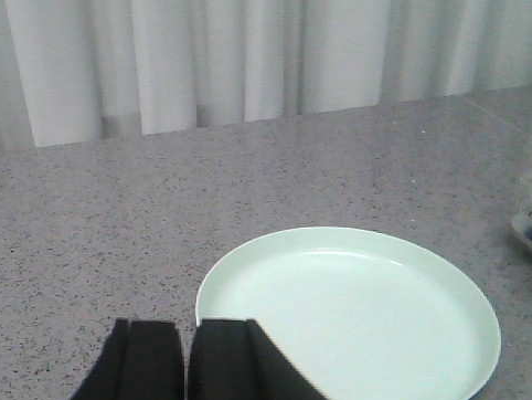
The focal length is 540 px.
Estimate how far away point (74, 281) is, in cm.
42.6
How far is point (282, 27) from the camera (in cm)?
63.0
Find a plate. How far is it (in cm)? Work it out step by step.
Position in the image: (378, 319)
Endpoints: (246, 243), (479, 389)
Size in pixels = √((479 − 246)² + (389 − 243)²) = 275 px
Actual size ≈ 18.3 cm
Depth = focal length × actual size ÷ size in pixels = 540 × 18.3 ÷ 275 = 35.9 cm
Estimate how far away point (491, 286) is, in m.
0.381
